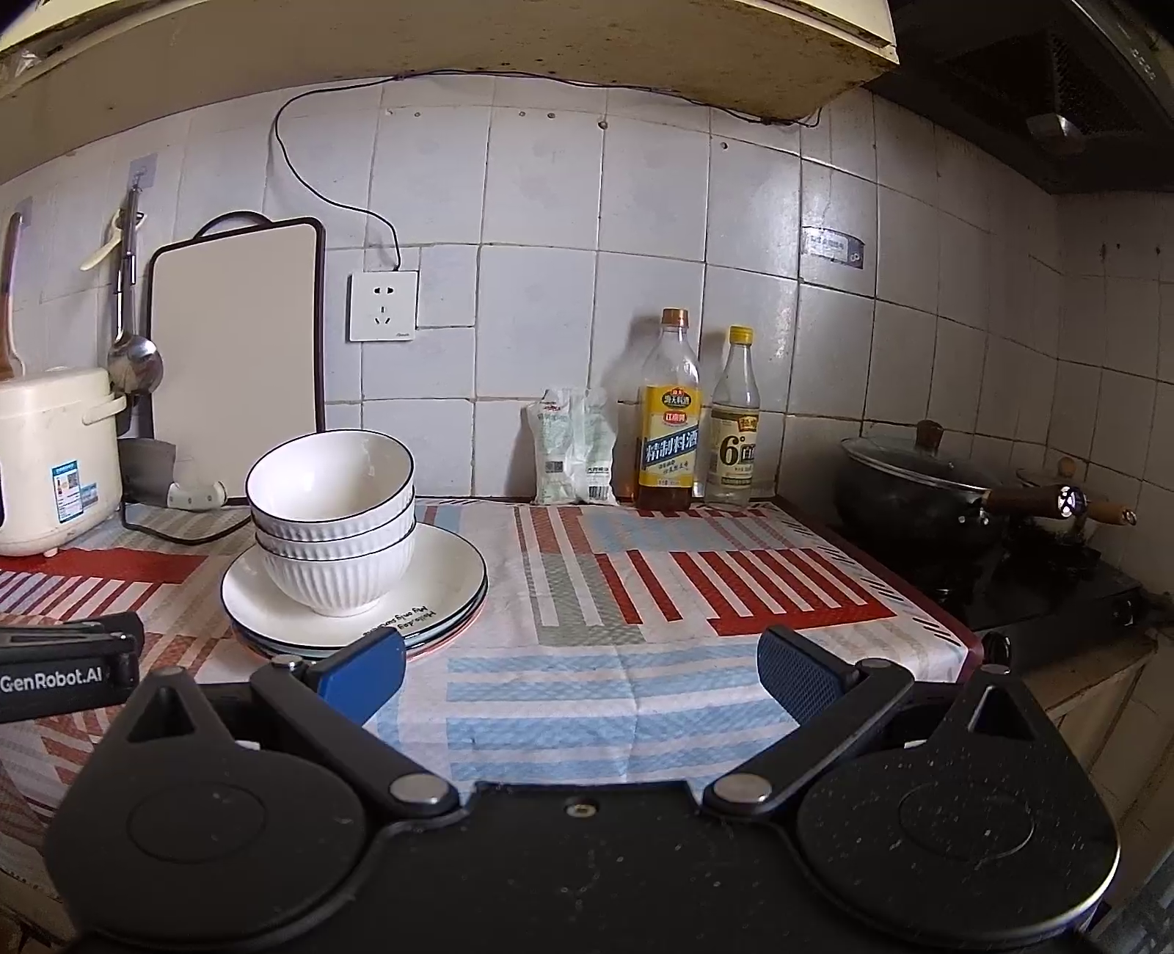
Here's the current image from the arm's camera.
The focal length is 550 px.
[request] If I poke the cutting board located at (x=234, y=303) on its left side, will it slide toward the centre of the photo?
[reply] yes
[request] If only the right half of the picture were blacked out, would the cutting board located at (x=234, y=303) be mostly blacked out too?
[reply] no
